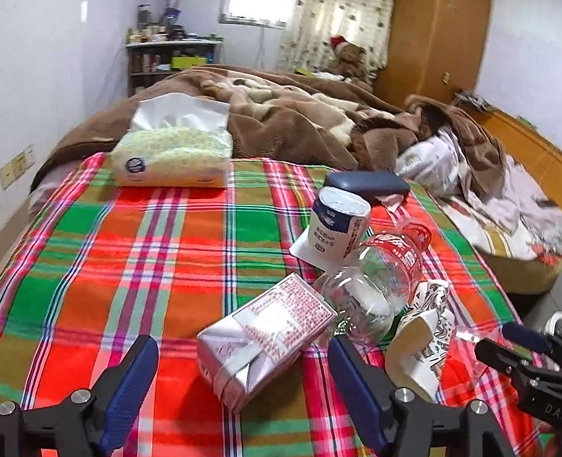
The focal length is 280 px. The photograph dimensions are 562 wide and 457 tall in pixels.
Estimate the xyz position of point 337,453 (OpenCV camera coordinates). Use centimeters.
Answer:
(3.8, 12.8, 12.4)

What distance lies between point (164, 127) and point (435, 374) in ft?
1.19

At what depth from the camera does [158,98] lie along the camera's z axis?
1.000 feet

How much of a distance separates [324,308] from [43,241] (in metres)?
0.25

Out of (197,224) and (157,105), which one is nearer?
(197,224)

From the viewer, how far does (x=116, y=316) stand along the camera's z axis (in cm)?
16.4

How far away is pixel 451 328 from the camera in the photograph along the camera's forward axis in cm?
19.6

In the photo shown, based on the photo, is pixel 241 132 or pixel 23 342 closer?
pixel 23 342

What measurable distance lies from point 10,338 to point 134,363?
0.15 metres

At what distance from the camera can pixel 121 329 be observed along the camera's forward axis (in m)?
0.16

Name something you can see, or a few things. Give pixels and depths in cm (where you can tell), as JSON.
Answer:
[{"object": "red-and-white carton", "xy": [264, 336], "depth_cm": 12.4}, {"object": "clear bottle", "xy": [379, 279]}, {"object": "plaid blanket", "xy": [166, 258], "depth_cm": 21.9}]

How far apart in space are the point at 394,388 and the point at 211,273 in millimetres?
171

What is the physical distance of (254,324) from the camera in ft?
0.42

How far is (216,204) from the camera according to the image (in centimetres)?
29.3

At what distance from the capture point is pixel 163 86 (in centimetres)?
75.1

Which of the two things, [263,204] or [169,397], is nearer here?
[169,397]

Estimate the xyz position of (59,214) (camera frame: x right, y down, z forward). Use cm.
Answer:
(-23.1, -2.2, 23.1)

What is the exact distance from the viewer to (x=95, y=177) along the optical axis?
0.30 m
